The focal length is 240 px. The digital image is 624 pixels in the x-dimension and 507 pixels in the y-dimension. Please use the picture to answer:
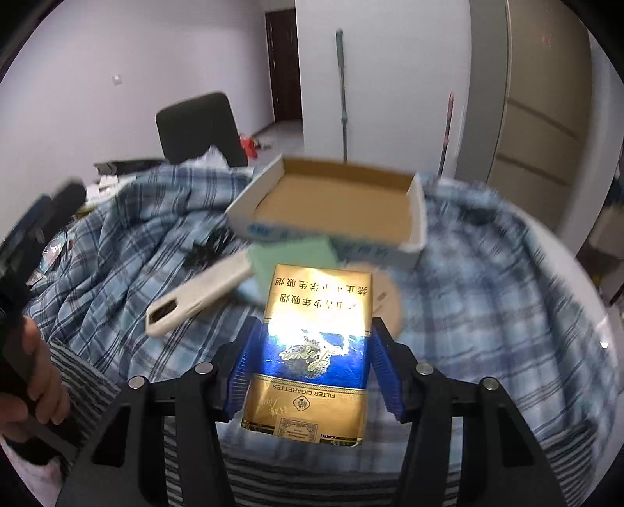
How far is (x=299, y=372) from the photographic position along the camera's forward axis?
0.315 ft

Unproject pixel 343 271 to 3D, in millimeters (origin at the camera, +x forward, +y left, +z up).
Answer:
(121, -16, -5)

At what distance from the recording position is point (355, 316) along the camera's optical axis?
0.353 feet

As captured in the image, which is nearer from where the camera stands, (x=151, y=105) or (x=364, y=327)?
(x=364, y=327)

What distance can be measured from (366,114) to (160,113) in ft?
3.464

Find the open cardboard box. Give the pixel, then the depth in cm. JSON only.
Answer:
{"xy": [335, 203], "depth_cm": 36.4}

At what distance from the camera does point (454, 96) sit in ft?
2.973

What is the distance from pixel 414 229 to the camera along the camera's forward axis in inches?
11.84

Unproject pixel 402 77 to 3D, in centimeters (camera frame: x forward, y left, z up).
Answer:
(93.1, -48.9, 97.4)

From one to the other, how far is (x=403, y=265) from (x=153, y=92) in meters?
2.198

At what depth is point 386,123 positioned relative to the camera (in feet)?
3.759

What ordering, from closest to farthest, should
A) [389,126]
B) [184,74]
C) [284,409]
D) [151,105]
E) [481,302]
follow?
[284,409] < [481,302] < [389,126] < [151,105] < [184,74]

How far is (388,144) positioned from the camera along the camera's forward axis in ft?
4.032

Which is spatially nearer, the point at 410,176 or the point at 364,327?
the point at 364,327

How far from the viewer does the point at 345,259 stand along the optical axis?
0.922 feet

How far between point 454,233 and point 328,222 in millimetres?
190

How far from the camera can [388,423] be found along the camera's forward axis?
151mm

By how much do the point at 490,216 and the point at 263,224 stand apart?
326 millimetres
